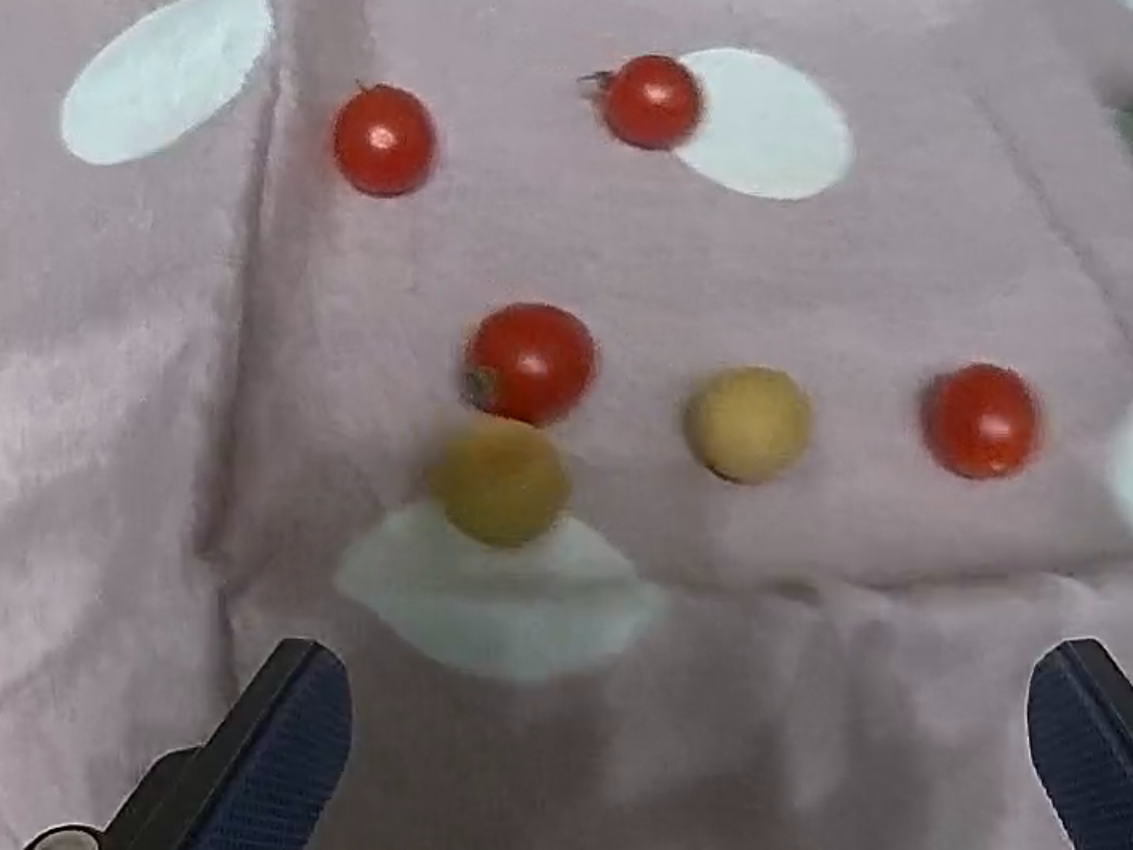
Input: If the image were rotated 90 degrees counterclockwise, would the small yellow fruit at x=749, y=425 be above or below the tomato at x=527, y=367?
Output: above
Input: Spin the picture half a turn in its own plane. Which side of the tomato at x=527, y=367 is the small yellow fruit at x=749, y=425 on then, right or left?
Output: left
